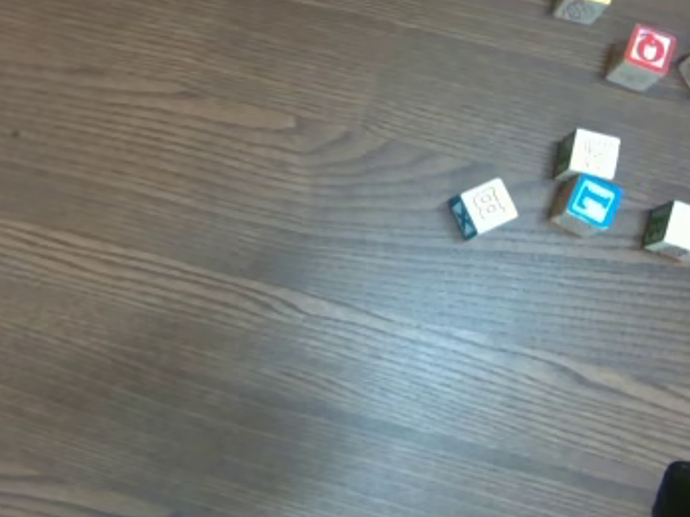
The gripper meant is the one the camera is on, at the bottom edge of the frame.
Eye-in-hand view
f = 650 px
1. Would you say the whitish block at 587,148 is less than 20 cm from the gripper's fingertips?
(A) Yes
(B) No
(B) No
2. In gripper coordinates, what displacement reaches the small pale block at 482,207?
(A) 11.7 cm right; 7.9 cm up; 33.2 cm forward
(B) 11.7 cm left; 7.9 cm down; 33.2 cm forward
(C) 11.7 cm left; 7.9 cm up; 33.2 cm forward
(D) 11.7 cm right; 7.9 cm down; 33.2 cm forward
(D) 11.7 cm right; 7.9 cm down; 33.2 cm forward
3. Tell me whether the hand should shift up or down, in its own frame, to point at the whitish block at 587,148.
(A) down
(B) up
(A) down
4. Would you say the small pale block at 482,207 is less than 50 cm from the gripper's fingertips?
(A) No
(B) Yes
(B) Yes
